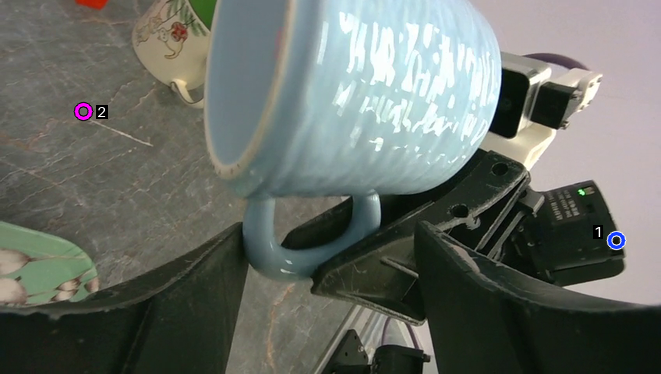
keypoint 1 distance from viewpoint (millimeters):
213
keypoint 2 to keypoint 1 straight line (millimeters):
464
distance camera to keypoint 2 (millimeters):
336
